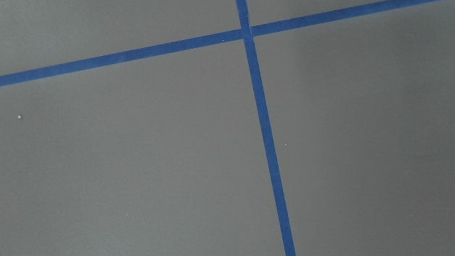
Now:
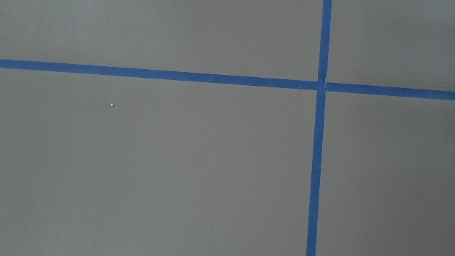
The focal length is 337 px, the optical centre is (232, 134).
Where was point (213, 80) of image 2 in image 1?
[125, 58]
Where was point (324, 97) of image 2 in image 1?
[252, 44]
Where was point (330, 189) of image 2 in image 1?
[286, 143]
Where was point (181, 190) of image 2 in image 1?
[125, 189]
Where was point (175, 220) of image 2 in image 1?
[129, 223]
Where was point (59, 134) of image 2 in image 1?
out of view
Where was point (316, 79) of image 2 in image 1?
[238, 26]
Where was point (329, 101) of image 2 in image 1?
[259, 47]
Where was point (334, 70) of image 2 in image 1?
[256, 10]
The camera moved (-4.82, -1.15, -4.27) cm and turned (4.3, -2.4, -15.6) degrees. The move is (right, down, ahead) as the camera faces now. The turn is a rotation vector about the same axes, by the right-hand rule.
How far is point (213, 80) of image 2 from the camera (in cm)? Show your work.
Match in image 1: (125, 58)
Lens distortion: small
Corrected for the turn = (125, 58) rotated by (-4.3, 2.4, 15.6) degrees = (162, 61)
Shift in x = 162 - 213 = -51 px
Pixels from centre = 162 - 232 = -70 px
Depth = (focal length × move right - pixels from centre × move ahead) / shift = (337 × (-4.82) - (-70) × (-4.27)) / (-51) = (-1624.34 - 298.9) / (-51) = -1923.24 / (-51) = 37.7 cm
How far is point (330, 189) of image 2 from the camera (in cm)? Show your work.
Match in image 1: (286, 143)
Lens distortion: small
Corrected for the turn = (286, 143) rotated by (-4.3, 2.4, 15.6) degrees = (293, 185)
Shift in x = 293 - 330 = -37 px
Pixels from centre = 293 - 232 = 61 px
Depth = (focal length × move right - pixels from centre × move ahead) / shift = (337 × (-4.82) - 61 × (-4.27)) / (-37) = (-1624.34 - (-260.47)) / (-37) = -1363.87 / (-37) = 36.9 cm
